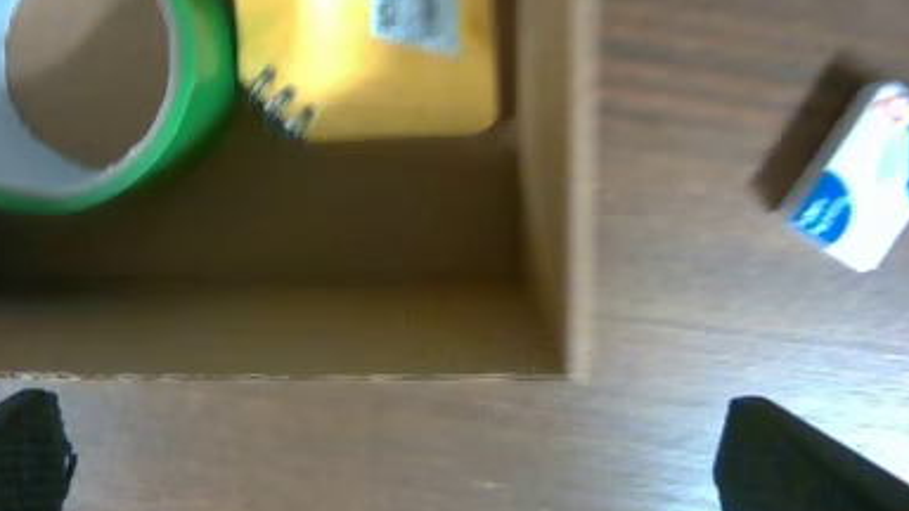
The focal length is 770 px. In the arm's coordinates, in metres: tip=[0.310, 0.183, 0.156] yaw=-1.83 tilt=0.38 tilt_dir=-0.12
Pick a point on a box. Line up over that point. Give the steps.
Box: at (368, 259)
Spot straight below the gripper: (425, 225)
Error right in the image ≈ -0.019 m
Error up in the image ≈ -0.012 m
Image right, in the arm's axes = (cos(yaw), sin(yaw)) = (cos(-1.83), sin(-1.83)) = (-0.256, -0.967)
Image up, in the arm's axes = (-sin(yaw), cos(yaw)) = (0.967, -0.256)
Move = error right × image right + error up × image up = -0.019 × (-0.256, -0.967) + (-0.012) × (0.967, -0.256) = (-0.007, 0.021) m
New position = tip + move = (0.310, 0.183) + (-0.007, 0.021) = (0.303, 0.204) m
Length of the move = √((-0.007)² + 0.021²) = 0.022 m
Lined up to begin with (within 0.02 m)? 0.022 ≥ 0.02, so no
